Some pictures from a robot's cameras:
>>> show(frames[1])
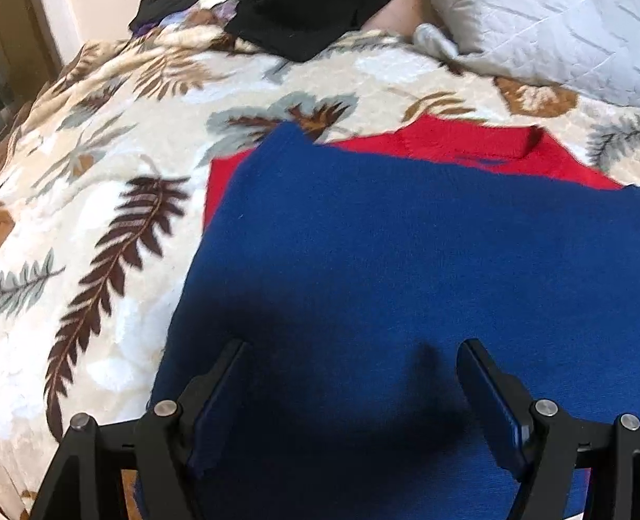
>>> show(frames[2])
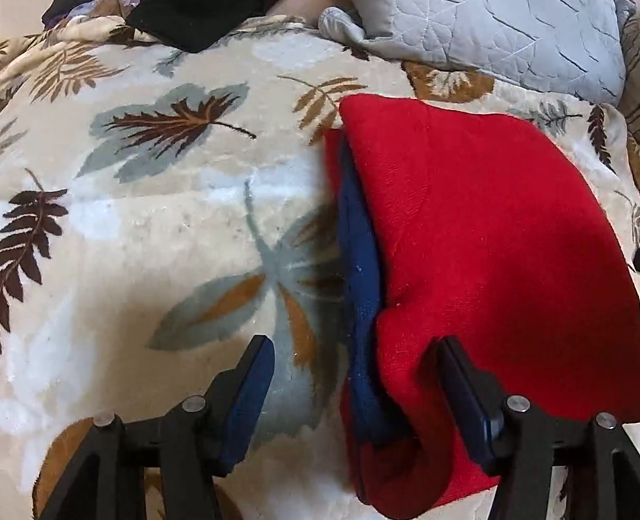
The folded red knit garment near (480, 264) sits 13.5cm from the camera.
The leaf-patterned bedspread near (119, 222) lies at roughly 17.5cm from the camera.
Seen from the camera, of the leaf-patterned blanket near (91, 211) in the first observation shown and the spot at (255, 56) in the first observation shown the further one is the spot at (255, 56) in the first observation shown.
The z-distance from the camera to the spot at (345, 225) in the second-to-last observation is 17.2cm.
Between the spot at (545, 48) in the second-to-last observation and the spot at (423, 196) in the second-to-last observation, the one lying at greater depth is the spot at (545, 48) in the second-to-last observation.
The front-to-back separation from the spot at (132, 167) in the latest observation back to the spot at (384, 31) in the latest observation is 9.5cm.
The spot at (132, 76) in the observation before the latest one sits 37.3cm from the camera.
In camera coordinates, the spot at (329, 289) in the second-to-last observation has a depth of 15.1cm.
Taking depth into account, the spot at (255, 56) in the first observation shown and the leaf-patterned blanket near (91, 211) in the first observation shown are 31.0cm apart.
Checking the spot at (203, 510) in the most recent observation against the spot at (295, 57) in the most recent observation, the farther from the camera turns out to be the spot at (295, 57) in the most recent observation.
